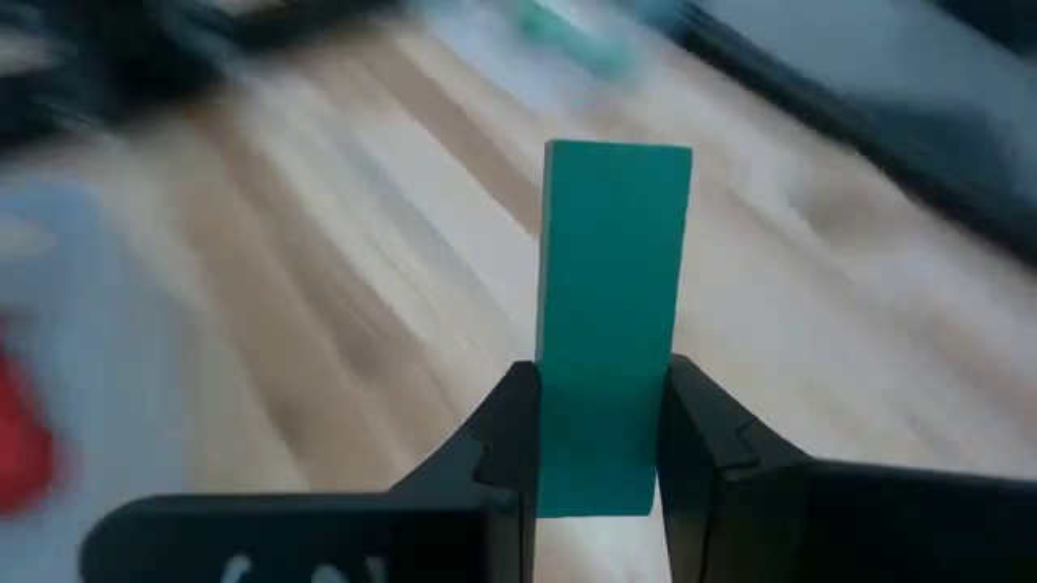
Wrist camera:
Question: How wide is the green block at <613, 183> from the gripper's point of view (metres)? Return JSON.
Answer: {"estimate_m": 0.023}

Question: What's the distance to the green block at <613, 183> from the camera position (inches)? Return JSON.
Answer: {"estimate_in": 3.4}

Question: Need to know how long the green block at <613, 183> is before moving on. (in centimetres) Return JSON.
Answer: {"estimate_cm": 6.6}

